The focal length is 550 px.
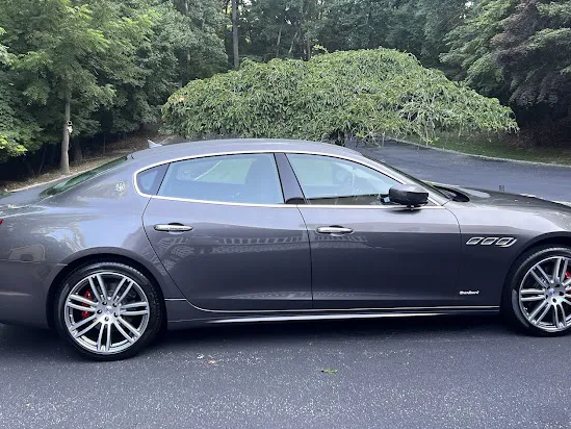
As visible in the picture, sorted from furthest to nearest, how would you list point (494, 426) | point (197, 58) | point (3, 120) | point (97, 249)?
point (197, 58)
point (3, 120)
point (97, 249)
point (494, 426)

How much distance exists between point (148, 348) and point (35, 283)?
89 centimetres

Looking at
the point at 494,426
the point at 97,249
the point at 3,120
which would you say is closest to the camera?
the point at 494,426

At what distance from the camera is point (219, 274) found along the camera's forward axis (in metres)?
3.71

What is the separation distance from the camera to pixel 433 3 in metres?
32.5

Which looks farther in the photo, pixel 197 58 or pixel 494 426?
pixel 197 58

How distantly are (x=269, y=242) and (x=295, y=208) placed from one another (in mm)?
298

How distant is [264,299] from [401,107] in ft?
20.6

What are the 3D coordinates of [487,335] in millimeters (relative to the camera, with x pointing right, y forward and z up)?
(1471, 4069, -884)

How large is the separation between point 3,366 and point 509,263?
139 inches

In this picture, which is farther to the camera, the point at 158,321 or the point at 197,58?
the point at 197,58

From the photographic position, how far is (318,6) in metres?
44.9

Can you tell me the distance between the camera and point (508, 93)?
2794 centimetres

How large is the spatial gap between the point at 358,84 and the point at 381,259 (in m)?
6.32

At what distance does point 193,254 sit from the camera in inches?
144

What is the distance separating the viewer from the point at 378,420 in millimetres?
2951

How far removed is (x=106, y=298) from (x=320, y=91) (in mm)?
6440

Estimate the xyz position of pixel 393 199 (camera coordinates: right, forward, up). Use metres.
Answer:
(0.74, 3.82, 0.10)

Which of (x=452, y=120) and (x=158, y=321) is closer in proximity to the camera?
(x=158, y=321)

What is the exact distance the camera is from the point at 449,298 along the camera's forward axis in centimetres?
395

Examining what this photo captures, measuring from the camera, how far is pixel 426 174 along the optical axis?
18.7m

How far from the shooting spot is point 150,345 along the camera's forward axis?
396 centimetres

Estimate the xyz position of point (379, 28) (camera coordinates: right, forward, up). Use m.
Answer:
(6.71, 39.66, 13.32)
